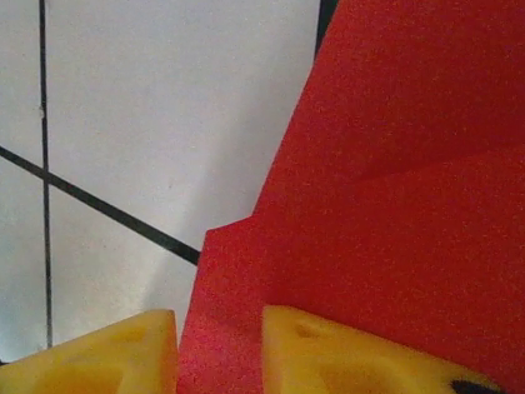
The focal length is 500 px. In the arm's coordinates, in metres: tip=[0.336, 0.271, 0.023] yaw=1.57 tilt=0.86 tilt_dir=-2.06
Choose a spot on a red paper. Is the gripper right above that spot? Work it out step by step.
Red paper: at (458, 159)
Going straight down, the gripper lands at: (233, 325)
Offset right in the image ≈ 0.041 m
Offset up in the image ≈ 0.035 m
Image right, in the arm's axes = (cos(yaw), sin(yaw)) = (cos(1.57), sin(1.57)) = (0.001, 1.000)
Image up, in the arm's axes = (-sin(yaw), cos(yaw)) = (-1.000, 0.001)
Move = offset right * image right + offset up * image up = 0.041 * (0.001, 1.000) + 0.035 * (-1.000, 0.001) = (-0.035, 0.041) m
Goal = tip + move = (0.336, 0.271) + (-0.035, 0.041) = (0.301, 0.312) m
Distance to move = sqrt((-0.035)^2 + 0.041^2) = 0.054 m
Lined up (within 0.02 m)? 0.054 >= 0.02, so no
